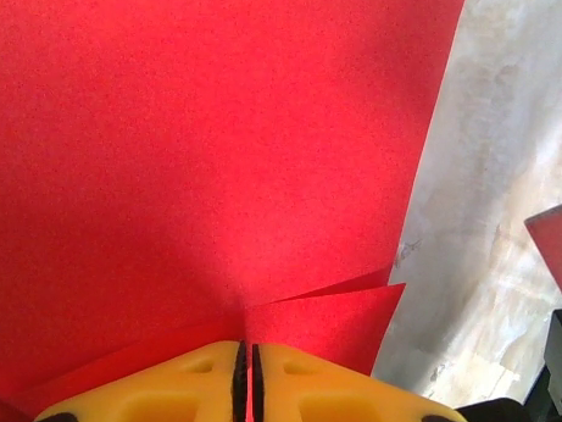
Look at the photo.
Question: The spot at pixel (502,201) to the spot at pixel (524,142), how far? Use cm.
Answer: 2.4

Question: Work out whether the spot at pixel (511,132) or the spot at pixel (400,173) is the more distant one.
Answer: spot at pixel (511,132)

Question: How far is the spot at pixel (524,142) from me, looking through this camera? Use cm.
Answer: 19.0

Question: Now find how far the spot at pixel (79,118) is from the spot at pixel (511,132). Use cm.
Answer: 16.1

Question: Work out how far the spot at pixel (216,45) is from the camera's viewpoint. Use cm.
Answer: 7.2

